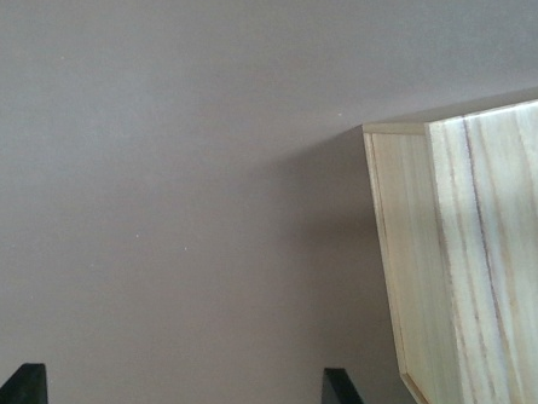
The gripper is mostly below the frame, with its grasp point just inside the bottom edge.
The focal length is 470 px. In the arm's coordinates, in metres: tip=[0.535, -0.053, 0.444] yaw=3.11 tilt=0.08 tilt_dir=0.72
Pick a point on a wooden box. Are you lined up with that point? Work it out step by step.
Wooden box: at (485, 195)
Going straight down, the gripper lands at: (227, 215)
Offset right in the image ≈ 0.218 m
Offset up in the image ≈ 0.044 m
Image right, in the arm's axes = (cos(yaw), sin(yaw)) = (cos(3.11), sin(3.11)) = (-1.000, 0.032)
Image up, in the arm's axes = (-sin(yaw), cos(yaw)) = (-0.032, -1.000)
Move = offset right * image right + offset up * image up = 0.218 * (-1.000, 0.032) + 0.044 * (-0.032, -1.000) = (-0.219, -0.037) m
Target = tip + move = (0.535, -0.053) + (-0.219, -0.037) = (0.316, -0.090) m
Length of the move = sqrt((-0.219)^2 + (-0.037)^2) = 0.222 m
Lined up (within 0.02 m)? 0.222 >= 0.02, so no
